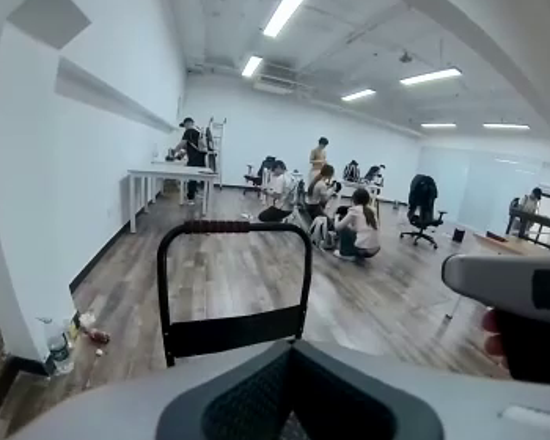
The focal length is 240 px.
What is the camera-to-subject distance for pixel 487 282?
0.314 ft

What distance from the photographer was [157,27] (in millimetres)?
2373

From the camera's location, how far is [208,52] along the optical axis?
4537 millimetres

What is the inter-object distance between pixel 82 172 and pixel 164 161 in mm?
2674

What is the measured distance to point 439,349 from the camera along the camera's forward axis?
125.7 centimetres

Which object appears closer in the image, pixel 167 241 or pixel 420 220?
pixel 167 241

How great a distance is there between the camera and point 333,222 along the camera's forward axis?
9.346 feet

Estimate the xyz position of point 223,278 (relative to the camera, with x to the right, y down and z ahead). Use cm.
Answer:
(-42.9, 49.2, 192.4)

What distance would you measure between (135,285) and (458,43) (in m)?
5.261

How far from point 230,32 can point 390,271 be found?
4.731 meters

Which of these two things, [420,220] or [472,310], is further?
[420,220]

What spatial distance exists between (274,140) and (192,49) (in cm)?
272.0

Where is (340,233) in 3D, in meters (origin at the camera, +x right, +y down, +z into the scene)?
(0.736, 0.151, 2.602)

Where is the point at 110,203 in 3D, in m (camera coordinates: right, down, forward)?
(-1.641, -0.168, 2.113)

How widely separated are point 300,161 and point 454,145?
4385 millimetres

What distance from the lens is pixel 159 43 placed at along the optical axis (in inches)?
103.42

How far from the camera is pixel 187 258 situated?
2.167 m

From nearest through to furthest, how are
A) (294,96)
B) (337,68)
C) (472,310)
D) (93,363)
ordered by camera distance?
(93,363) → (472,310) → (337,68) → (294,96)

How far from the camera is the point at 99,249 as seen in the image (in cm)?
185.7

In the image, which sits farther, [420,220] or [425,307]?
[420,220]

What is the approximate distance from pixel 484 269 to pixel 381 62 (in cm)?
554.9

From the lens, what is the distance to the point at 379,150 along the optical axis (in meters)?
5.691

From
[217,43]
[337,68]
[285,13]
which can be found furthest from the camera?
[337,68]
